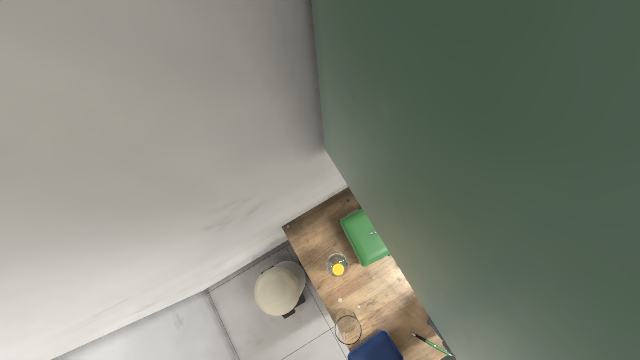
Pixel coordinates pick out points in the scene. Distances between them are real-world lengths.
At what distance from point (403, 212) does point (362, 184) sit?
0.085 metres

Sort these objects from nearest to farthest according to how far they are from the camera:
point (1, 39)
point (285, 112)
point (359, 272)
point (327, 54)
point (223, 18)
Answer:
point (1, 39) → point (223, 18) → point (327, 54) → point (285, 112) → point (359, 272)

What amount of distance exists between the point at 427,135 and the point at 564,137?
5.1 centimetres

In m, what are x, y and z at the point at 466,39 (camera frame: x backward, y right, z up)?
(-0.064, 0.036, 0.034)

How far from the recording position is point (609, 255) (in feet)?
0.197

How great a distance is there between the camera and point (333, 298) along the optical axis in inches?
34.60

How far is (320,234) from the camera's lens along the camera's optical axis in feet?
3.023

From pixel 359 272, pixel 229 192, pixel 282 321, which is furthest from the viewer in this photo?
pixel 282 321

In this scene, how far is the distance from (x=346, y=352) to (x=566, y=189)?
76.43 inches

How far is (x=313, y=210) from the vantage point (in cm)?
93.9

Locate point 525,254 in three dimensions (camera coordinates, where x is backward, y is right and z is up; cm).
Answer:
(-8.8, 6.9, -2.5)

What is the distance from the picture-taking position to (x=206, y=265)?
0.810 meters

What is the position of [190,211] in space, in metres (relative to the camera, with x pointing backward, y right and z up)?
(-0.324, -0.160, -0.039)

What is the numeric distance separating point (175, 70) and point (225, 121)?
0.064 meters

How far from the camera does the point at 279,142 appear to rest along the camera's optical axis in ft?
0.929

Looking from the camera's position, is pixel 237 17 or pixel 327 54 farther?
pixel 327 54

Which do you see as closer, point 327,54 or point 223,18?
point 223,18

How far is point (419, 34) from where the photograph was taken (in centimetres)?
7.8

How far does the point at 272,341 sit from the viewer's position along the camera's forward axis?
5.566 ft

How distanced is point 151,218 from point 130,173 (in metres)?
0.109

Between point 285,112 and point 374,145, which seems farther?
point 285,112

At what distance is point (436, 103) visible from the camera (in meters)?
0.088

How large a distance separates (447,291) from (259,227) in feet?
1.888
